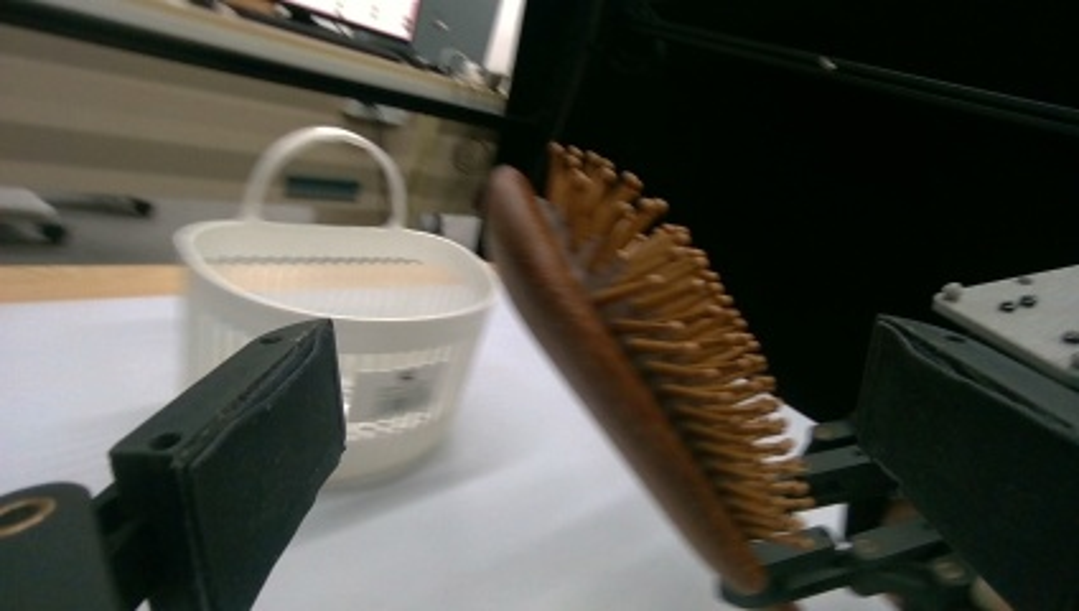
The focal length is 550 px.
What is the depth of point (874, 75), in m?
1.079
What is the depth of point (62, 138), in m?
1.109
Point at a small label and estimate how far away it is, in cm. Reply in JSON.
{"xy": [390, 393], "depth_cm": 26.6}
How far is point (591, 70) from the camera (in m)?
1.465
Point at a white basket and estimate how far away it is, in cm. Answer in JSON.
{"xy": [388, 278], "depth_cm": 35.8}
